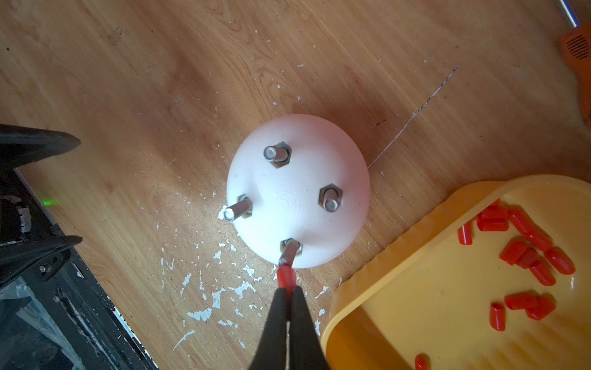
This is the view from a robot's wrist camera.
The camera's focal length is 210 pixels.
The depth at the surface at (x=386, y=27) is 21.4 cm.
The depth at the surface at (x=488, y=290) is 21.4 cm.
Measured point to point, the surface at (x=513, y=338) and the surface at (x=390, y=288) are 11.9 cm apart.
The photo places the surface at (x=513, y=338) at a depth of 20.8 cm.
